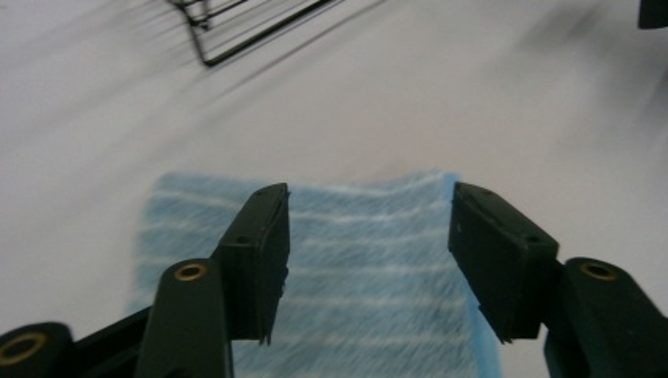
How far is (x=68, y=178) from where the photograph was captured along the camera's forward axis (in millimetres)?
182

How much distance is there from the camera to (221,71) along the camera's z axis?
0.228 metres

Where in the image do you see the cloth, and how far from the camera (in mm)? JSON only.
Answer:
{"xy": [366, 268], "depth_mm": 170}

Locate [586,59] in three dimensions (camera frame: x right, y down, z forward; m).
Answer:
(0.195, -0.101, 0.262)

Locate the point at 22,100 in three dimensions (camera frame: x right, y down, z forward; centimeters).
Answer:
(-18.8, -5.4, 20.5)

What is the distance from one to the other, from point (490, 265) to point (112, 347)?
8.1 cm

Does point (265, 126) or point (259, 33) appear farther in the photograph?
point (259, 33)

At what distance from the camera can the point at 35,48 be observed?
0.739ft

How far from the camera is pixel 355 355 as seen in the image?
0.151 m

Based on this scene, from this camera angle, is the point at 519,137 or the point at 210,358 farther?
the point at 519,137

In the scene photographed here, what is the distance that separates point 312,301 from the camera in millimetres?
161

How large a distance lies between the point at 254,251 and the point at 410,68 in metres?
0.212

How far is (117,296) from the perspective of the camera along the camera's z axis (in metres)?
0.155

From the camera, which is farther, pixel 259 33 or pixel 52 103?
pixel 259 33

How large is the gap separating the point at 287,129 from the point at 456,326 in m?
0.141

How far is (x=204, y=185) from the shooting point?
0.611ft

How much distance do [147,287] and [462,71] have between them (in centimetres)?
23.8

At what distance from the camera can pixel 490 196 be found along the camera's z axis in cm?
9.2
